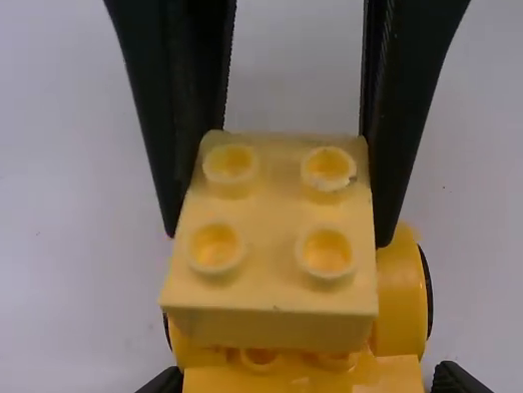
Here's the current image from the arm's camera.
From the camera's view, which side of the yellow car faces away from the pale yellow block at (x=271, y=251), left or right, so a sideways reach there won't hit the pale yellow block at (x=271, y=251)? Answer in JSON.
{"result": "right"}

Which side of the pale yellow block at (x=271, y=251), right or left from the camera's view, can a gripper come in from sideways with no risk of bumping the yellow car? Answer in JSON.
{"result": "left"}

